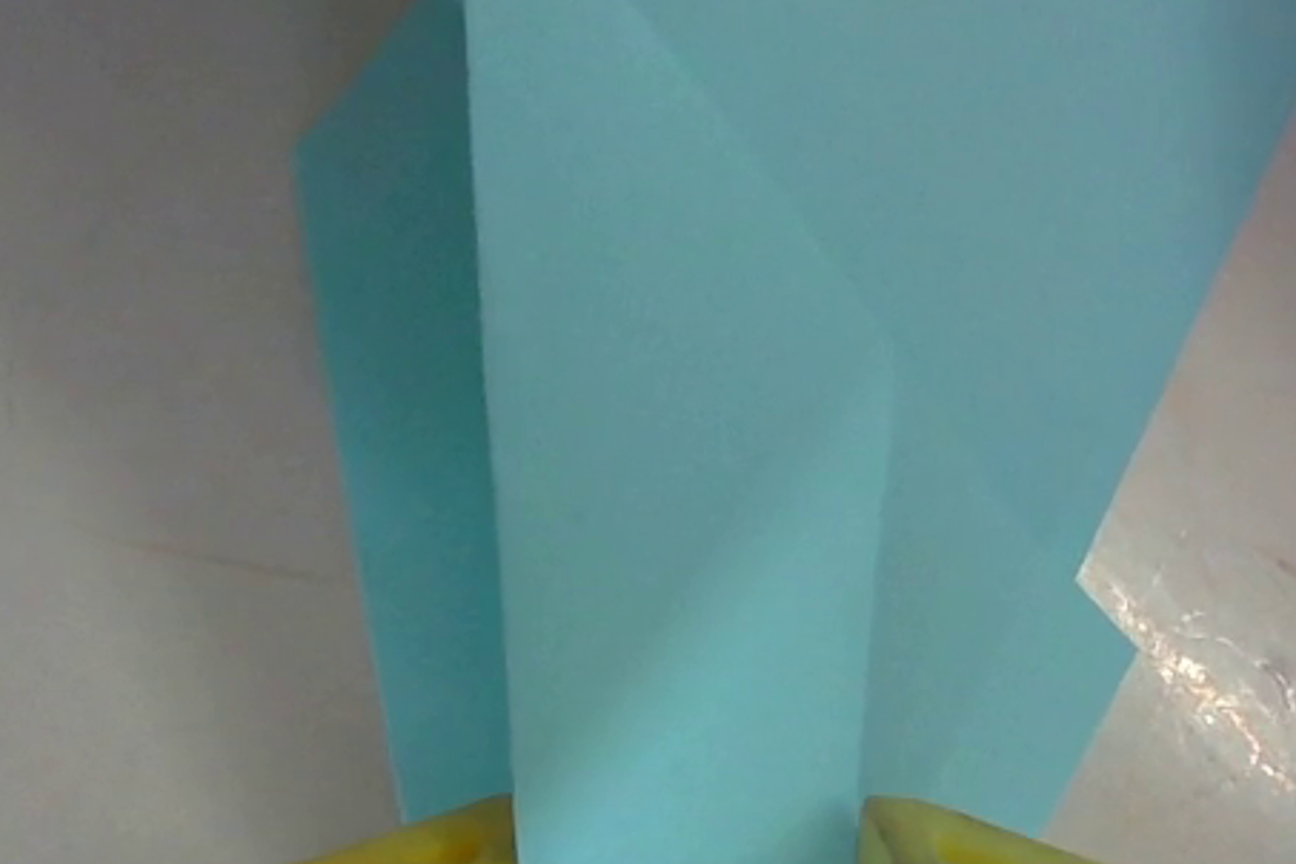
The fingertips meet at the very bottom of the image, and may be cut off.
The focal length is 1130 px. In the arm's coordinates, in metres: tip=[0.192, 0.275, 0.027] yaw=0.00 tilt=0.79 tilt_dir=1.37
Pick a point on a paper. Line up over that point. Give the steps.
Paper: pixel (888, 84)
Going straight down, the gripper lands at: (707, 849)
Offset right in the picture: about 0.024 m
Offset up in the picture: about 0.088 m
Picture right, in the arm's axes = (cos(yaw), sin(yaw)) = (cos(0.00), sin(0.00)) = (1.000, 0.000)
Picture up, in the arm's axes = (-sin(yaw), cos(yaw)) = (0.000, 1.000)
Move = offset right * picture right + offset up * picture up = 0.024 * (1.000, 0.000) + 0.088 * (0.000, 1.000) = (0.024, 0.088) m
Goal = tip + move = (0.192, 0.275) + (0.024, 0.088) = (0.216, 0.363) m
Length of the move = sqrt(0.024^2 + 0.088^2) = 0.091 m
Already lined up (within 0.02 m)? 0.091 >= 0.02, so no
